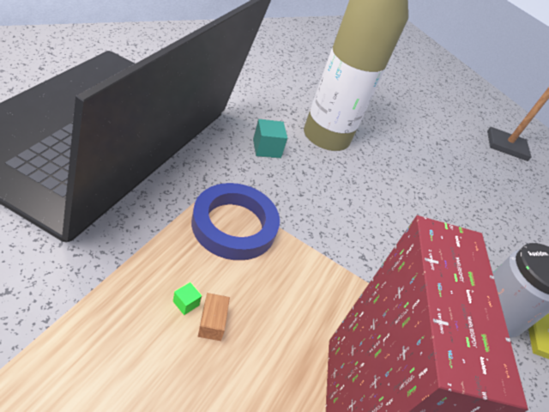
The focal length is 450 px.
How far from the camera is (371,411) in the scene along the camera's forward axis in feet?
1.16

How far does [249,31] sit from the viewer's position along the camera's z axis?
2.035ft

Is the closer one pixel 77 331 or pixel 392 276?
pixel 392 276

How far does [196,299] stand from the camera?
496mm

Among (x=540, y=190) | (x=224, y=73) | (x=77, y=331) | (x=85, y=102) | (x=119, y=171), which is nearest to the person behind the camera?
(x=85, y=102)

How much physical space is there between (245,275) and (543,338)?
0.39 metres

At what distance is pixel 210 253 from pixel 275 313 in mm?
111

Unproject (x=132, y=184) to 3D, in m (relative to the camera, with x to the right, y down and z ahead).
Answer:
(-0.186, -0.029, 0.594)

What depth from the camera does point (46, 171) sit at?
580mm

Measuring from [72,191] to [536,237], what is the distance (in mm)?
707

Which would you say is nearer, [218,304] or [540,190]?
[218,304]

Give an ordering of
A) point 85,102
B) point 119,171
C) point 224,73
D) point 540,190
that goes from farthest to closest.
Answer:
point 540,190 > point 224,73 > point 119,171 > point 85,102

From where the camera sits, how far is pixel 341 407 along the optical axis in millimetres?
422

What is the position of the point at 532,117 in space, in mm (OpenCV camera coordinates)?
(496, -171, 872)

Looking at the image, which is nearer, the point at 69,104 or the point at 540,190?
the point at 69,104

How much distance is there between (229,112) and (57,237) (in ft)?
1.20

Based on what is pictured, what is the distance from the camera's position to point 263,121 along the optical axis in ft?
2.35

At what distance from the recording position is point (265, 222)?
0.59 metres

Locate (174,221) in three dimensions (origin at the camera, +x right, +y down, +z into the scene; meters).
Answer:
(-0.130, 0.020, 0.589)

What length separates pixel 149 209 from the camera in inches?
23.44

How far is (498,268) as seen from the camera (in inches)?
22.75

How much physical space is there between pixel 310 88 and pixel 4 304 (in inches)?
25.61
